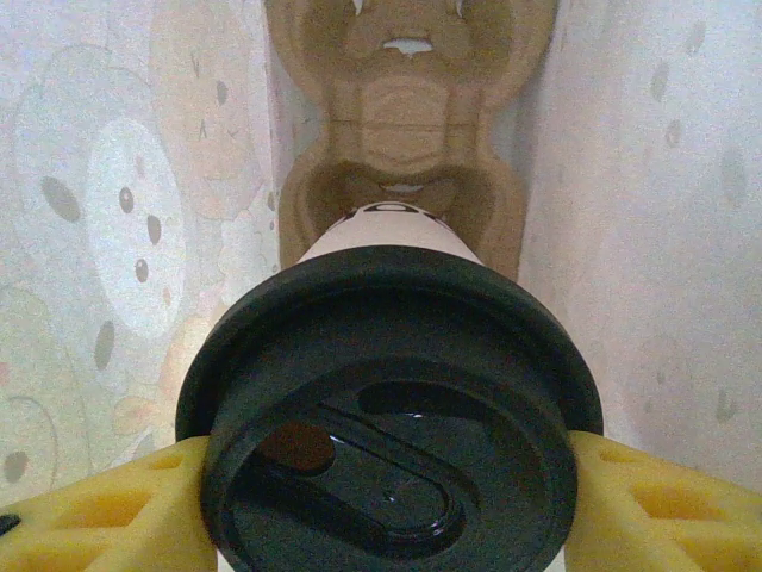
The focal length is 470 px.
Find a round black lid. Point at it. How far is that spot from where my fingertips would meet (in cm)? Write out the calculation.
Where the fingertips would meet: pixel (387, 462), depth: about 9.3 cm
Round black lid: pixel (387, 396), depth: about 7.4 cm
Ahead = object depth - fingertip depth = 7.4 - 9.3 = -1.9 cm
Right of the fingertips: about 0.0 cm
Down from the fingertips: about -1.8 cm
Distance = sqrt(ahead^2 + right^2 + down^2) = sqrt((-1.9)^2 + 0.0^2 + (-1.8)^2) = 2.6 cm
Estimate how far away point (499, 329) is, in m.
0.08
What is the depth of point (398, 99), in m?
0.18
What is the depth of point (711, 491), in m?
0.07
